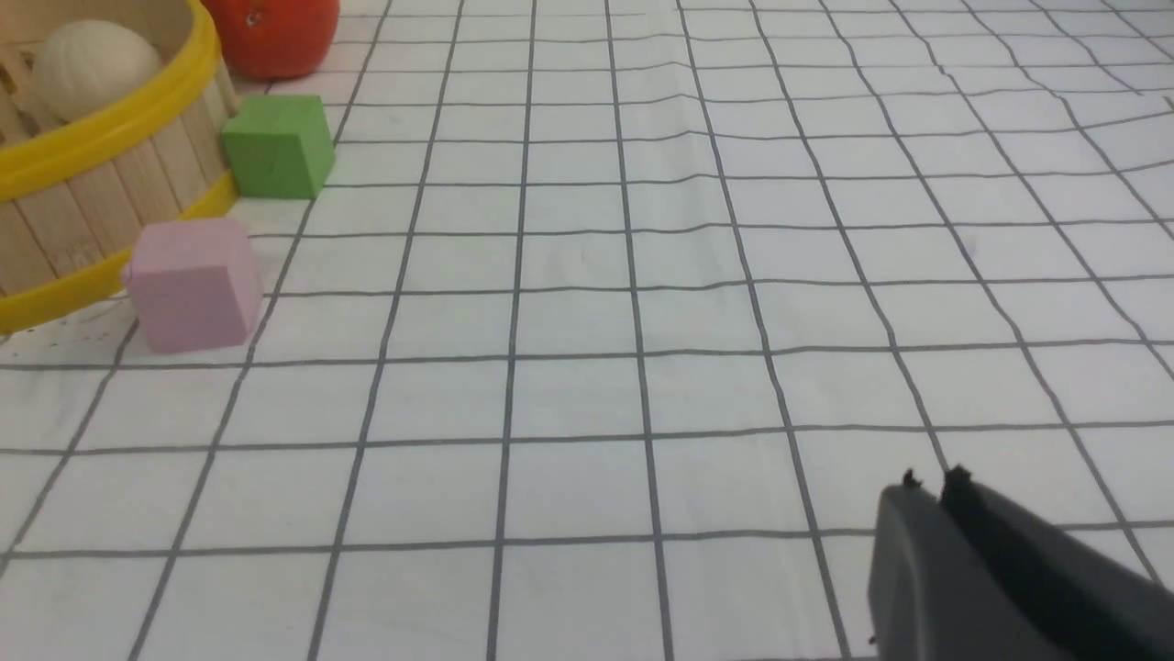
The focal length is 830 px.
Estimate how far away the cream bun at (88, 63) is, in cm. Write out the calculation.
Physical size ≈ 5.2 cm
Edges: (37, 90), (142, 37)
Size in pixels = √((142 − 37)² + (90 − 37)²) = 118 px
Depth = focal length × physical size ÷ size in pixels = 830 × 5.2 ÷ 118 = 36.6 cm
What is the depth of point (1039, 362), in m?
0.30
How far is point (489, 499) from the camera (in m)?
0.26
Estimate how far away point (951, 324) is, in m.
0.32
